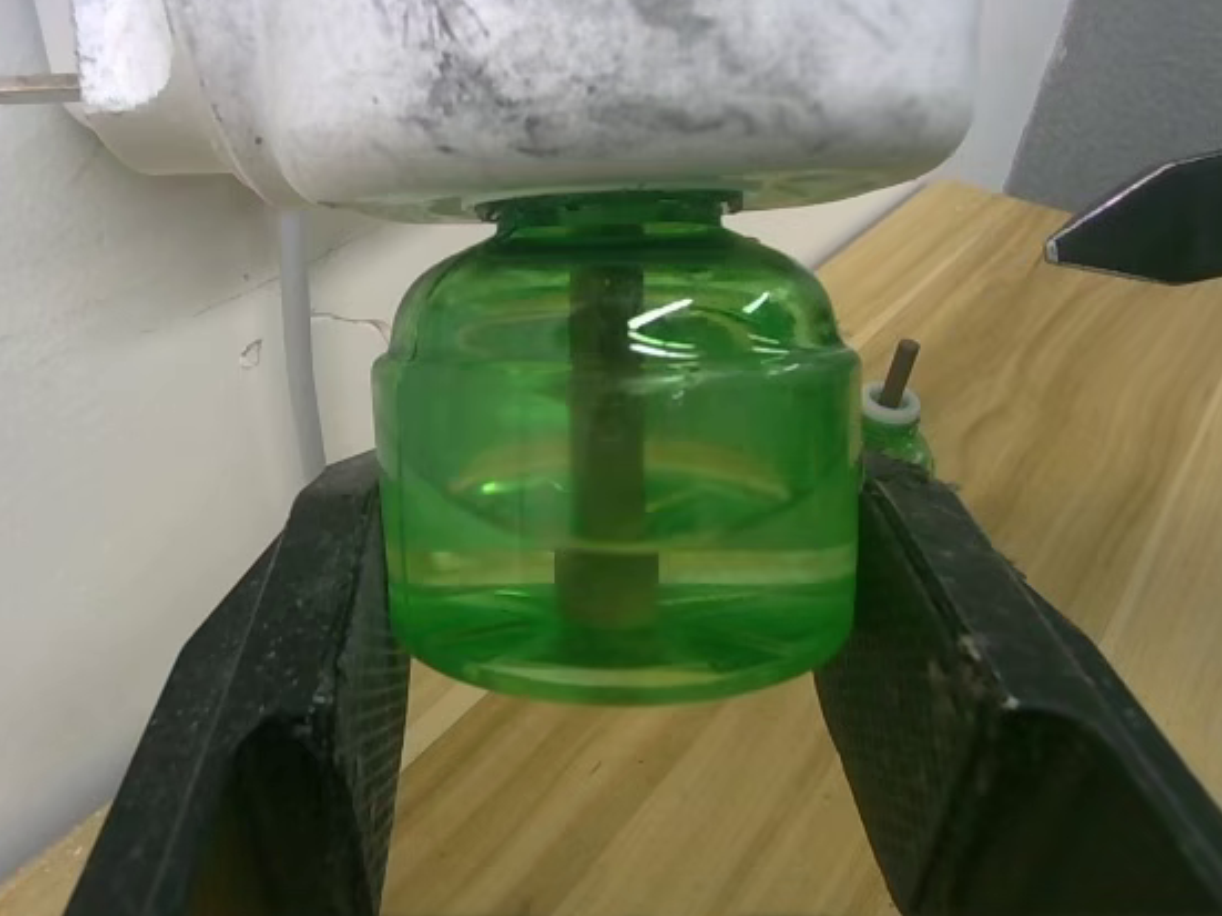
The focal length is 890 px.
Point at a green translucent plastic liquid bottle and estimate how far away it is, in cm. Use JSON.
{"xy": [615, 389], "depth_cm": 6.1}
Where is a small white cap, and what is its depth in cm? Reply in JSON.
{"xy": [908, 411], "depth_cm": 30.4}
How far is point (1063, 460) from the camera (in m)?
0.356
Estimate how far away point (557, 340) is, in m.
0.062
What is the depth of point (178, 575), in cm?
24.1
